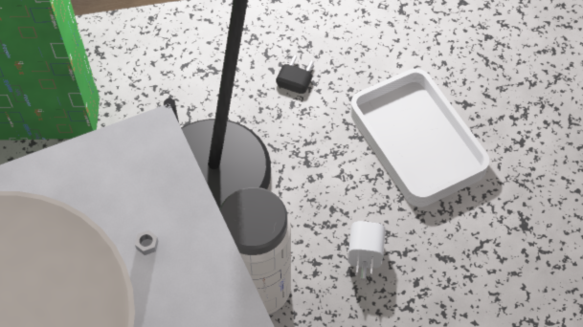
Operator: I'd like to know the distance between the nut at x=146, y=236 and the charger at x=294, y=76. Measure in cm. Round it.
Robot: About 41 centimetres
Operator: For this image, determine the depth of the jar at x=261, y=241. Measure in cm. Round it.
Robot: About 73 centimetres
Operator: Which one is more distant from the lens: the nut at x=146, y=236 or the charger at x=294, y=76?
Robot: The charger
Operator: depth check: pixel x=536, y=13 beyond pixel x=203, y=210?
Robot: Yes
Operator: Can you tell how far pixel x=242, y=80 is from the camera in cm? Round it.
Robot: About 99 centimetres
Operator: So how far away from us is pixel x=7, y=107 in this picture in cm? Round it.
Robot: About 90 centimetres
